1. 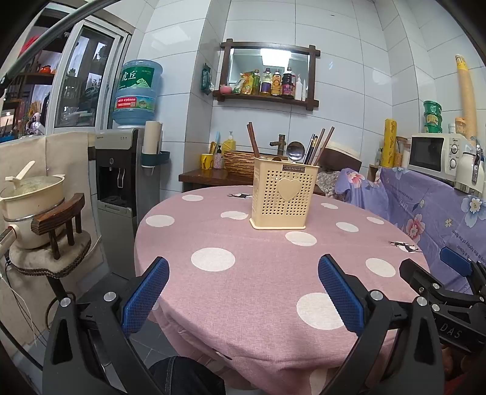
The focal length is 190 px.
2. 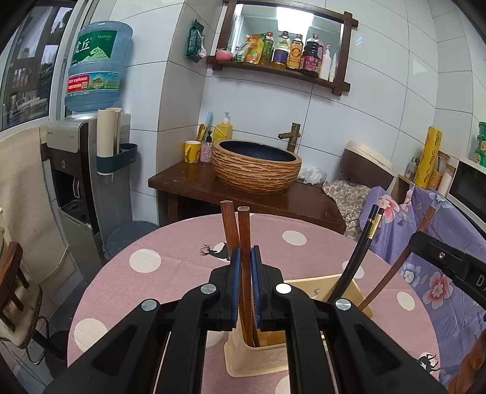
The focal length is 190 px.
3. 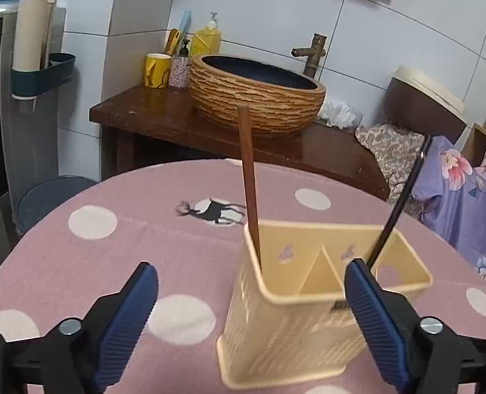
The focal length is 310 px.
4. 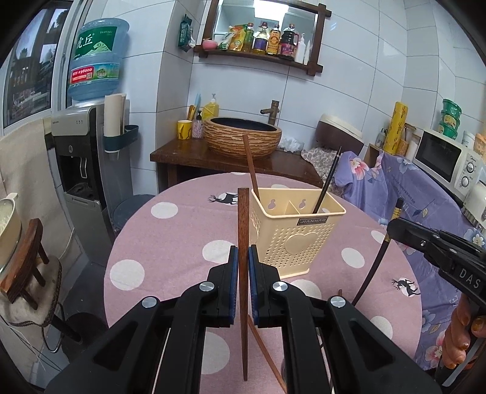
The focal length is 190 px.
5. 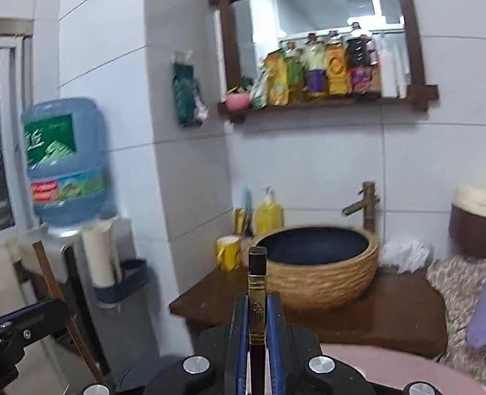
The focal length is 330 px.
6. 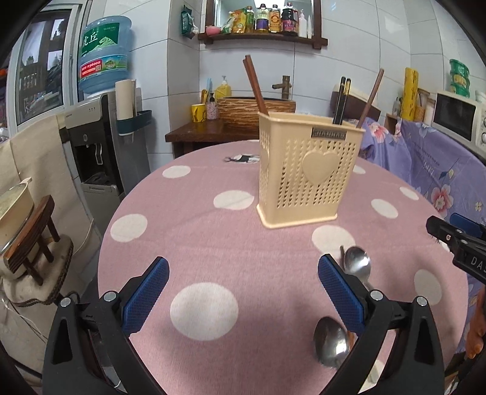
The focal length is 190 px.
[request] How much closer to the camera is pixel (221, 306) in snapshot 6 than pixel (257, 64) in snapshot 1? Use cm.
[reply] 96.9 centimeters
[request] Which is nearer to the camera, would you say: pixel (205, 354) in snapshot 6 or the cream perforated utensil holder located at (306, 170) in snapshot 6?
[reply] pixel (205, 354) in snapshot 6
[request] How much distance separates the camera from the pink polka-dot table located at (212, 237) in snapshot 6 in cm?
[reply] about 25.3 centimeters
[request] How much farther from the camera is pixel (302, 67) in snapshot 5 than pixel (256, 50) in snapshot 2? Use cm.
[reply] 24.8 centimeters
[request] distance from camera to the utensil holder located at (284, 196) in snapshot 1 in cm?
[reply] about 39.8 centimeters
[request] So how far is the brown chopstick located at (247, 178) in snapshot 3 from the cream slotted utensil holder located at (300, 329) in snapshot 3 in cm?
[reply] about 10.8 centimeters
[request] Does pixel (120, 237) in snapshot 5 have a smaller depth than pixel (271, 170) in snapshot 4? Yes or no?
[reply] no
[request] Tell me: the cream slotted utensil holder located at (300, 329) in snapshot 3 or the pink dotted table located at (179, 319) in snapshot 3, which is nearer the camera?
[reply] the cream slotted utensil holder
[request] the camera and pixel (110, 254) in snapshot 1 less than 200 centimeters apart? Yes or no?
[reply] yes
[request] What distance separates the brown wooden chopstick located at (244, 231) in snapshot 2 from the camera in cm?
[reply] about 11.8 centimeters
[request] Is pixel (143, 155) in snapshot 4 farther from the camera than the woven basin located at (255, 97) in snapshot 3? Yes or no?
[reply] yes
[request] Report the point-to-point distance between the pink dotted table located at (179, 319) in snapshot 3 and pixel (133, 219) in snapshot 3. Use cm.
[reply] about 17.3 centimeters
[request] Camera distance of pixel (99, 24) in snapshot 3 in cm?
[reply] about 64.7 centimeters
